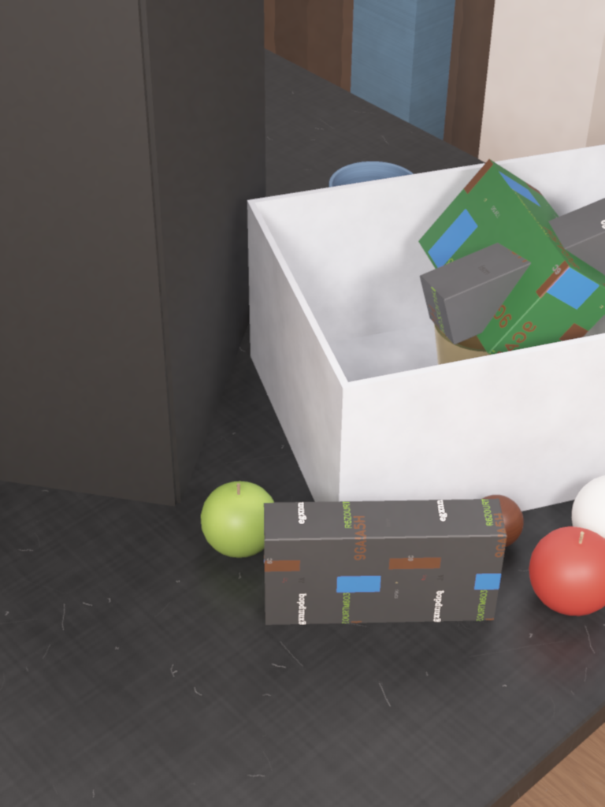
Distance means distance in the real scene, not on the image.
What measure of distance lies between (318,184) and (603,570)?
65.5cm

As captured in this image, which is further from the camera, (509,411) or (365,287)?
(365,287)

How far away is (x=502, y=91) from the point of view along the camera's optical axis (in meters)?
2.51

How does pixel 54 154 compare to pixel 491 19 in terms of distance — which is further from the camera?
pixel 491 19

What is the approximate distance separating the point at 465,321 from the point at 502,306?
32 mm

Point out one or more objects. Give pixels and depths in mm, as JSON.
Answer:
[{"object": "box", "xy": [524, 228], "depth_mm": 1088}]

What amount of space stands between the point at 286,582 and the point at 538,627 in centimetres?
19.6

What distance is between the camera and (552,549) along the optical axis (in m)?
1.00

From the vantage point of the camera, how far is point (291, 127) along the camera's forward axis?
158.9 cm

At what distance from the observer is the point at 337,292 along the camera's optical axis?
1238mm

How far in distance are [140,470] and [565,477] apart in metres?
0.34

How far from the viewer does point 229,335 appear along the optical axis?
1.22m

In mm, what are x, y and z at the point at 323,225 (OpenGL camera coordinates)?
(18, 156, -1185)

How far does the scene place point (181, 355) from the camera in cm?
104.7

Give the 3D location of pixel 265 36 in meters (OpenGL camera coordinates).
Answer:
(-0.084, 0.843, -3.100)

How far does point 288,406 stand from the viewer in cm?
114.5

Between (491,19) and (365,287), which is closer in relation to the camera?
(365,287)

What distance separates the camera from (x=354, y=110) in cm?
162.1
